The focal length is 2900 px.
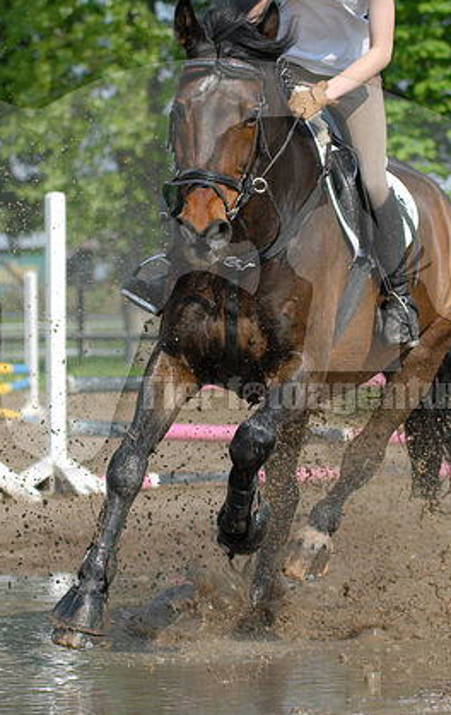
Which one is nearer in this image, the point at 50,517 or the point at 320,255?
the point at 320,255

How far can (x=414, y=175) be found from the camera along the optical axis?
13514 mm

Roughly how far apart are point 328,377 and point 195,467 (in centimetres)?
862

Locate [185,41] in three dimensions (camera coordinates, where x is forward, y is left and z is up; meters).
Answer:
(9.54, 0.13, 1.04)

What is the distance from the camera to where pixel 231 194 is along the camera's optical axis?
891cm

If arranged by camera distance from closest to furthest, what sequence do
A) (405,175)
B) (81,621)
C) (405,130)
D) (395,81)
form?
(81,621)
(405,175)
(405,130)
(395,81)

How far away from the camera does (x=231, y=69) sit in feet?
30.2

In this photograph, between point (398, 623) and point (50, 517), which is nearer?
point (398, 623)

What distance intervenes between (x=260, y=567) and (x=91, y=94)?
5.80 metres

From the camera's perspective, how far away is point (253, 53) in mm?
9511

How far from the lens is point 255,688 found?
343 inches

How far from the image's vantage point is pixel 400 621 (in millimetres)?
10845

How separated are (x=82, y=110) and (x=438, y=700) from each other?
9.49 metres

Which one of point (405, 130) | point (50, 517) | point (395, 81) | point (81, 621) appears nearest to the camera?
point (81, 621)

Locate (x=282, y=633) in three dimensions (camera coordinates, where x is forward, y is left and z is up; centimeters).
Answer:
(1048, -21, -99)

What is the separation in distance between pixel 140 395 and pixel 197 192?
139 cm

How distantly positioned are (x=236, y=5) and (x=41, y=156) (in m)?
7.53

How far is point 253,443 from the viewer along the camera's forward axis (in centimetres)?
963

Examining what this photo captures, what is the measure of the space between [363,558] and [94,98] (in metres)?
5.26

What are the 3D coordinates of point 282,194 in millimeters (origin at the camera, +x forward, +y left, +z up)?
(9934, -196, 559)

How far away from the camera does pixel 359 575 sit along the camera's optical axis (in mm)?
12282

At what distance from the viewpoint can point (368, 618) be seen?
11.0 meters

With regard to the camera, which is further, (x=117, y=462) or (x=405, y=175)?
(x=405, y=175)
